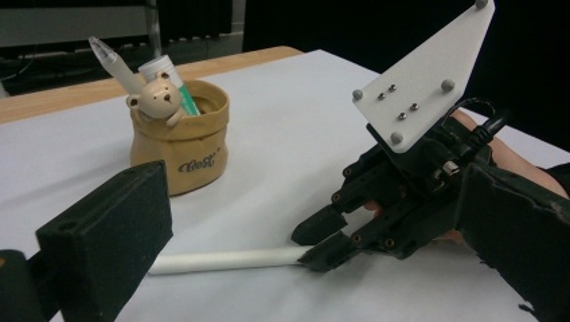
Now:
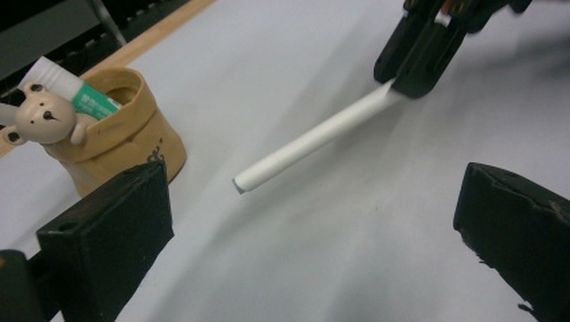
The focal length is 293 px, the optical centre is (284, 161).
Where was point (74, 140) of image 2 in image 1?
[169, 122]
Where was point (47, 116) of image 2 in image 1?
[167, 98]
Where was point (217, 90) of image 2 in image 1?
[259, 129]
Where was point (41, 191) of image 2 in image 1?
[86, 151]
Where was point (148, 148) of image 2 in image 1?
[208, 151]
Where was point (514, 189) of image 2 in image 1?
on the gripper
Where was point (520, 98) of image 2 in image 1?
hidden
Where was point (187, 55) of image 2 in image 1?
[240, 93]
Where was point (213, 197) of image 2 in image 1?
[239, 211]
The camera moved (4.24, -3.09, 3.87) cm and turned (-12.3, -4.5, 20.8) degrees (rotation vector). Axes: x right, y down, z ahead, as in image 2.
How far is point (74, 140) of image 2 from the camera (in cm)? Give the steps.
In image 1: (169, 122)
Lens distortion: small
Without the rotation = (169, 122) rotated by (12.3, 4.5, -20.8) degrees = (173, 99)
Parallax in x = 173 - 74 = 99 px
Pixels from centre = 173 - 284 = -111 px
Depth = (focal length * move right - pixels from centre * move ahead) / parallax = (293 * 4.24 - (-111) * 3.87) / 99 = (1242.32 - (-429.57)) / 99 = 1671.89 / 99 = 16.9 cm
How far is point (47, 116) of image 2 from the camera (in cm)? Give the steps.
In image 1: (167, 98)
Lens distortion: small
Without the rotation = (167, 98) rotated by (12.3, 4.5, -20.8) degrees = (161, 77)
Parallax in x = 161 - 47 = 114 px
Pixels from centre = 161 - 284 = -123 px
Depth = (focal length * move right - pixels from centre * move ahead) / parallax = (293 * 4.24 - (-123) * 3.87) / 114 = (1242.32 - (-476.01)) / 114 = 1718.33 / 114 = 15.1 cm
